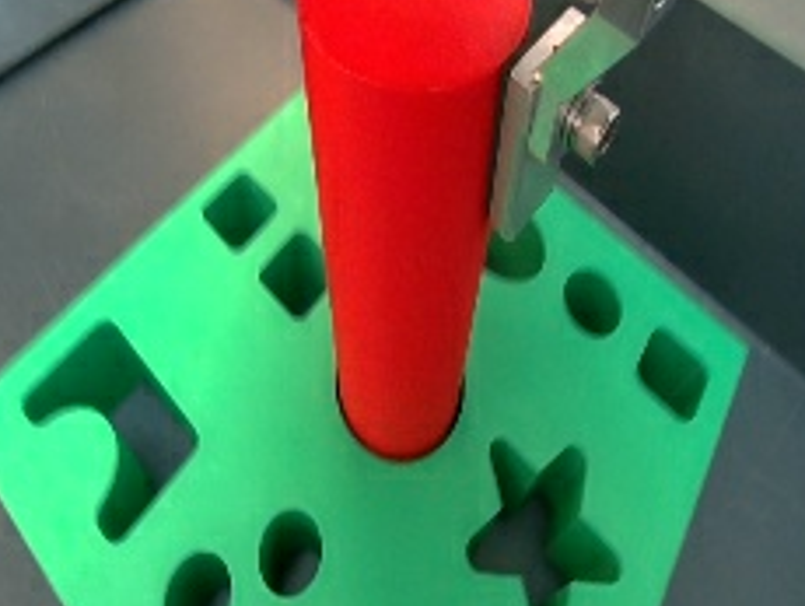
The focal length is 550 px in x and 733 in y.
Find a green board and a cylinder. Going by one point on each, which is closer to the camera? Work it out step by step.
Green board: at (190, 555), depth ≈ 18.7 cm
Cylinder: at (411, 19), depth ≈ 10.6 cm
Depths: 10.6 < 18.7
Answer: cylinder
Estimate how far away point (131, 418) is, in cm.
25.4
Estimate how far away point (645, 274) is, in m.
0.26
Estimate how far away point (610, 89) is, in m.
0.31
